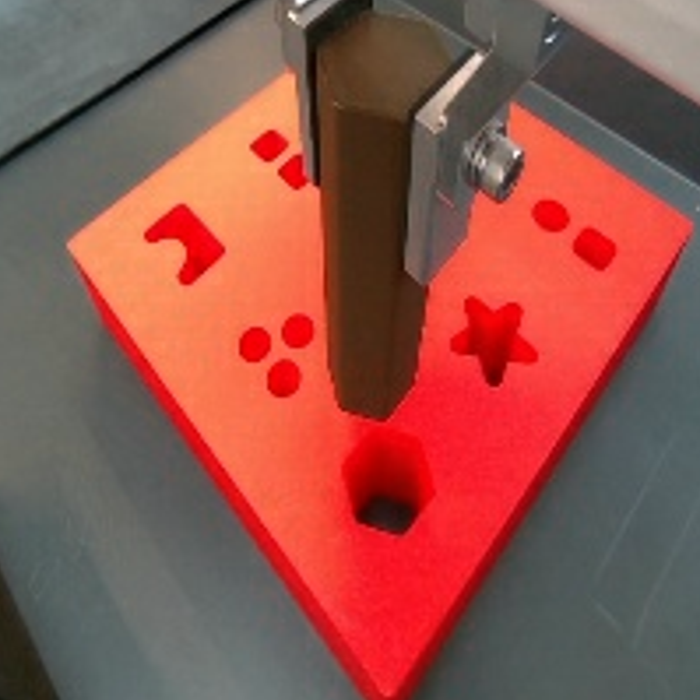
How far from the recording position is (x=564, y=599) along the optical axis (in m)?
0.244

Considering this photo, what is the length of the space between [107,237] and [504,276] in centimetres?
20.1

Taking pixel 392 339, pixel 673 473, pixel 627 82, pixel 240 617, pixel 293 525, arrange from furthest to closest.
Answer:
pixel 627 82 → pixel 673 473 → pixel 240 617 → pixel 293 525 → pixel 392 339

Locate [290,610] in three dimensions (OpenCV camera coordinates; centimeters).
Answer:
(-2.6, 8.6, 24.6)

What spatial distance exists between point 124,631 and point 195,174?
0.175m

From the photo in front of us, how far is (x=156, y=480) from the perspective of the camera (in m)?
0.275

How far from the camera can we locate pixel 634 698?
0.226m

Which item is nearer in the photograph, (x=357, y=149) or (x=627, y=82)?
(x=357, y=149)

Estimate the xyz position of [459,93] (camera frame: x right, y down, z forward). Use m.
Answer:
(0.023, -0.040, 0.113)

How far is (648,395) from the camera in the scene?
11.29 inches

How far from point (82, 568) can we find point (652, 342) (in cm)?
30.5

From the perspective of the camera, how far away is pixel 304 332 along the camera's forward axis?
25.9 centimetres

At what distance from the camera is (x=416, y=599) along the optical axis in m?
0.198

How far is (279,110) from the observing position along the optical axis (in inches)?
12.66

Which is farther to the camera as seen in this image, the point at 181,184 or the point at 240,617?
the point at 181,184

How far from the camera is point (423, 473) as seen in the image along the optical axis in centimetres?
22.9

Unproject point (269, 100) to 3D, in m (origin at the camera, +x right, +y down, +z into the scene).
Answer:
(-0.049, -0.113, 0.326)

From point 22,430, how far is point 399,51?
26.0 centimetres

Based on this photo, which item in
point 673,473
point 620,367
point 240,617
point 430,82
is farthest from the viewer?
point 620,367

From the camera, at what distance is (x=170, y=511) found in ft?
0.879

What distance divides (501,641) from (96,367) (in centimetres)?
23.3

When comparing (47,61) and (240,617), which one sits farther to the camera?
(47,61)

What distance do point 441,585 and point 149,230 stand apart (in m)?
0.195
